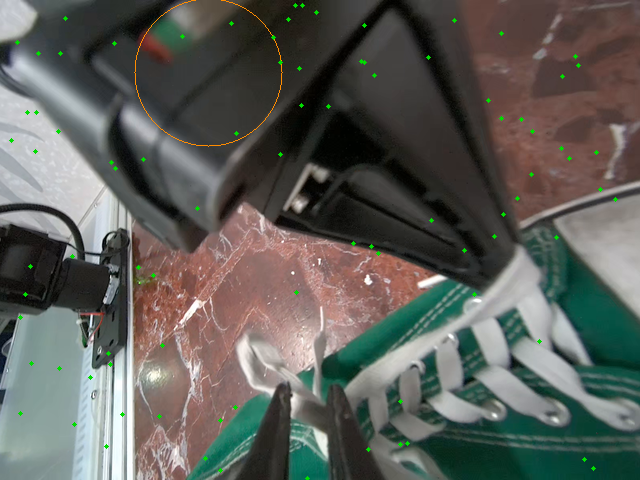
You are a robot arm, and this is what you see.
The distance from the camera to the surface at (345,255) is 0.196 m.
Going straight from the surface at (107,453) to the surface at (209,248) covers 0.237 m.
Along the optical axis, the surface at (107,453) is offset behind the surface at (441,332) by 0.174 m.
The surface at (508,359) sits 0.099 m from the camera.
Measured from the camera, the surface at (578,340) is 0.093 m away.
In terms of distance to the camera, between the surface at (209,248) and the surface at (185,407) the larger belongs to the surface at (209,248).
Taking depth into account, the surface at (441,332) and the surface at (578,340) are 0.040 m apart.
